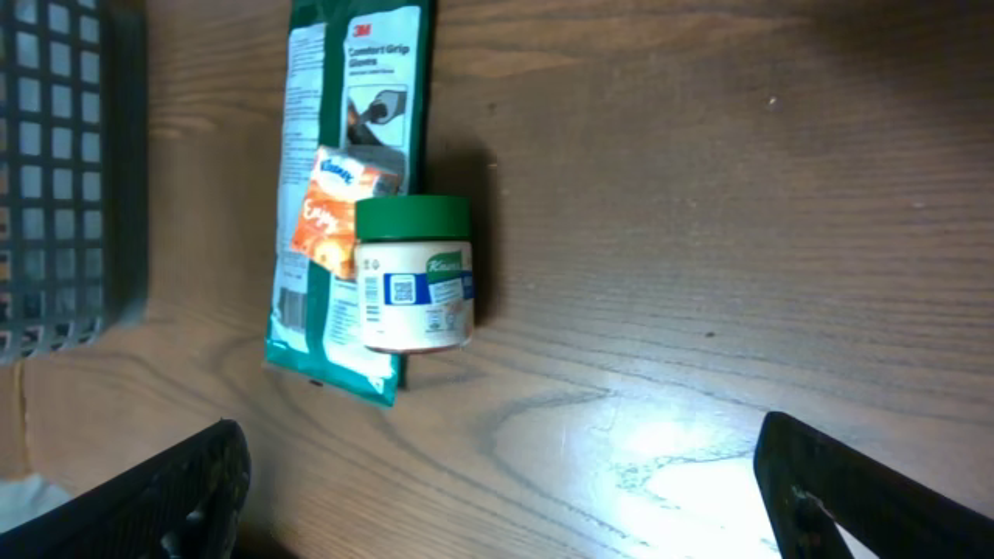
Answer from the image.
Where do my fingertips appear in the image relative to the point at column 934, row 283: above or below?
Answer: below
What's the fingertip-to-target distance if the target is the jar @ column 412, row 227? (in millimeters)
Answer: 183 millimeters
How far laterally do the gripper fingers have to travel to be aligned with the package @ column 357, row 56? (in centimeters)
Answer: left by 9.1 centimeters
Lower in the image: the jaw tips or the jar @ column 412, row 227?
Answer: the jaw tips
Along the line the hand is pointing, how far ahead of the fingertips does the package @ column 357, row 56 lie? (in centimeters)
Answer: 29.2 centimeters
